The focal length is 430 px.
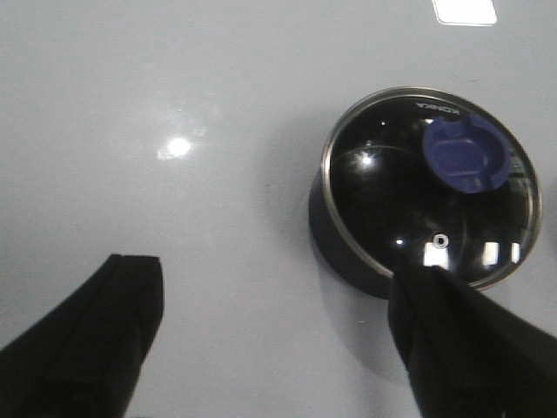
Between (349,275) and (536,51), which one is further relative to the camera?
(536,51)

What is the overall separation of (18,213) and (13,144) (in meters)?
0.069

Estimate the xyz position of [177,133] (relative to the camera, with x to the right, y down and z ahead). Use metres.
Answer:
(-0.101, -0.055, 0.421)

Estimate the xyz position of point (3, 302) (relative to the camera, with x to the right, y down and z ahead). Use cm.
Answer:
(-22.0, 9.0, 34.4)

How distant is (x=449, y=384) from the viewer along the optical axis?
2.98 inches

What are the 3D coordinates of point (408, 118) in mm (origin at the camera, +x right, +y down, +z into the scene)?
(105, -58, 349)

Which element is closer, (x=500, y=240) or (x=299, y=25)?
(x=500, y=240)

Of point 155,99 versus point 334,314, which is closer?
point 334,314

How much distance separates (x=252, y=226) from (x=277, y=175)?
0.058m

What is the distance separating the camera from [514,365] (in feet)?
0.238

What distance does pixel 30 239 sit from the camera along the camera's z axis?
0.365 m

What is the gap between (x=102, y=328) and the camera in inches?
3.18

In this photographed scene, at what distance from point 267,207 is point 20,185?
220 mm

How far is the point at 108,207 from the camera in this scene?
1.258 ft

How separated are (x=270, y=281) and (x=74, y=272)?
6.47 inches

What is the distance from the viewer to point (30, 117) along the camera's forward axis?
40.7 centimetres

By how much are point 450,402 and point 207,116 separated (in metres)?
0.387

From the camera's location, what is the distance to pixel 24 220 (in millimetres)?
370

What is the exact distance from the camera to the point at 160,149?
1.351 ft

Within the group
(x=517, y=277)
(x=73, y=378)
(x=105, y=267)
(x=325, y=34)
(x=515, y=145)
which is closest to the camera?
(x=73, y=378)

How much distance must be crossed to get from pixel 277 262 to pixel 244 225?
0.045 m

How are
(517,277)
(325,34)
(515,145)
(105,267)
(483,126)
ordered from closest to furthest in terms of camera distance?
(105,267) < (483,126) < (515,145) < (517,277) < (325,34)

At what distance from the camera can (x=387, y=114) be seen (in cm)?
35.1
